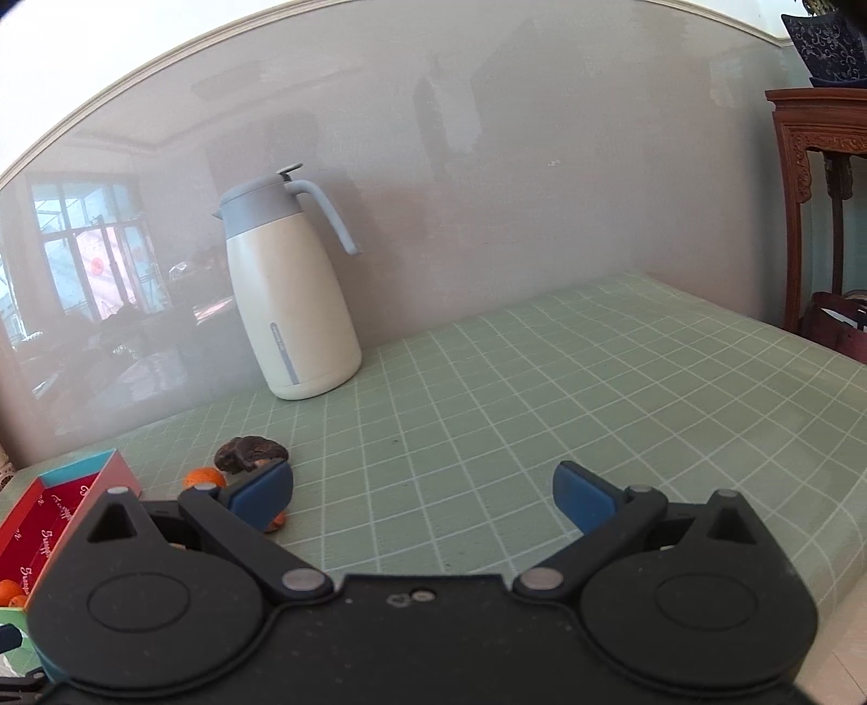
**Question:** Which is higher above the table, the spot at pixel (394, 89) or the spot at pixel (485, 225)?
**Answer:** spot at pixel (394, 89)

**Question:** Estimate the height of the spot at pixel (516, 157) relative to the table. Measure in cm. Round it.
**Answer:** 21

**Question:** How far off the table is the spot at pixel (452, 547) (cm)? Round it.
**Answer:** 0

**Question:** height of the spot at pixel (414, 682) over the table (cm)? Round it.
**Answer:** 14

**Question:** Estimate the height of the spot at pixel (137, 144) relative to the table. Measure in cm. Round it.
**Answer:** 41

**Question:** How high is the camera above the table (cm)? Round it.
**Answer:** 19

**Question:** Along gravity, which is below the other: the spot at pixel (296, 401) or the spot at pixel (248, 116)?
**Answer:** spot at pixel (296, 401)

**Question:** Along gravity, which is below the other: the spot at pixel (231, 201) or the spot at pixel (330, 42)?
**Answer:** spot at pixel (231, 201)

